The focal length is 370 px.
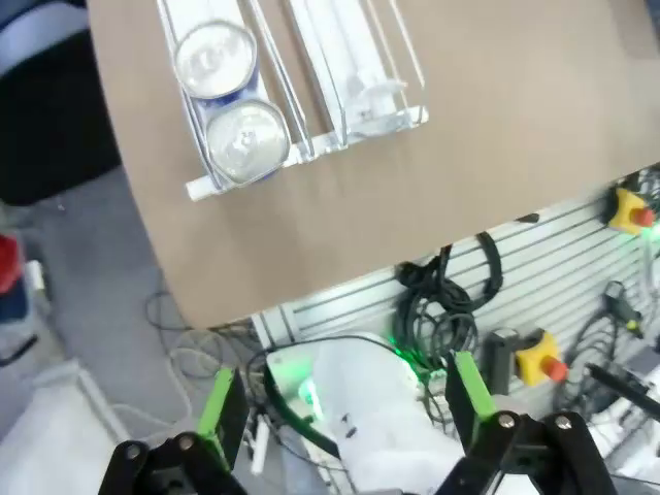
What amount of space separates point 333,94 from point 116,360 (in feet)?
4.643

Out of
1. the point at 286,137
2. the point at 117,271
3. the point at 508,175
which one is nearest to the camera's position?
the point at 286,137

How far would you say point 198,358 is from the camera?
134.9 centimetres

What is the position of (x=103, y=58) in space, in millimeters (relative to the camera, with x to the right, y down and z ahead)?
(-226, -195, 288)

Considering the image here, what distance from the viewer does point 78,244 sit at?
116.3 centimetres

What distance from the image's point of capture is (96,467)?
3.691 feet

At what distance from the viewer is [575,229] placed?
0.608 meters

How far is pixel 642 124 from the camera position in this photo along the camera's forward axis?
425 millimetres

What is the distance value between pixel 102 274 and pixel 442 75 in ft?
4.301

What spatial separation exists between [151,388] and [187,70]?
148.0 centimetres

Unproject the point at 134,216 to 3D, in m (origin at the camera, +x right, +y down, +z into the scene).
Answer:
(-0.686, -0.131, 1.183)

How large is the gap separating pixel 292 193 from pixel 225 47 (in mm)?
182

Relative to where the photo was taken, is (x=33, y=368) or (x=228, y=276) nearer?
(x=228, y=276)

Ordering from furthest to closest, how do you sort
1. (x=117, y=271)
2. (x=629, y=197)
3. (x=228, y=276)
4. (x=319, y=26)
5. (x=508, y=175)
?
(x=117, y=271) → (x=629, y=197) → (x=508, y=175) → (x=228, y=276) → (x=319, y=26)

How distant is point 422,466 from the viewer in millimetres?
334

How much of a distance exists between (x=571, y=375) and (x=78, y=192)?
1.591 metres

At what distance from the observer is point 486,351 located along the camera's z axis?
611 mm

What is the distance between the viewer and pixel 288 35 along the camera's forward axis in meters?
0.316

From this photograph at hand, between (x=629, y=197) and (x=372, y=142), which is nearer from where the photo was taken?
(x=372, y=142)

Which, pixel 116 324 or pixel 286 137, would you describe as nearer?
pixel 286 137

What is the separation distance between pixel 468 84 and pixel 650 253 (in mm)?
677

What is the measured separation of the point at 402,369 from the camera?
504 millimetres

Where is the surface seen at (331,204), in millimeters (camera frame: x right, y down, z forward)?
(1, -49, 372)
